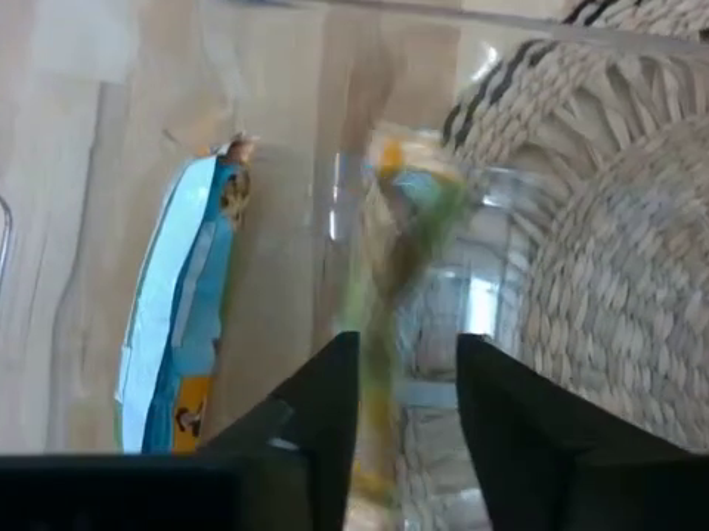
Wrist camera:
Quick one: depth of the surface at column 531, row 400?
about 7 cm

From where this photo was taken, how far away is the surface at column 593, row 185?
about 20 cm

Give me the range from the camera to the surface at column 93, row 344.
about 19 cm

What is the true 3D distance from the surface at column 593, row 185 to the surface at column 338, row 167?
about 11 cm

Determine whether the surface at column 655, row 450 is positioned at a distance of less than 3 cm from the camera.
no

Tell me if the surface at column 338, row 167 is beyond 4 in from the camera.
yes

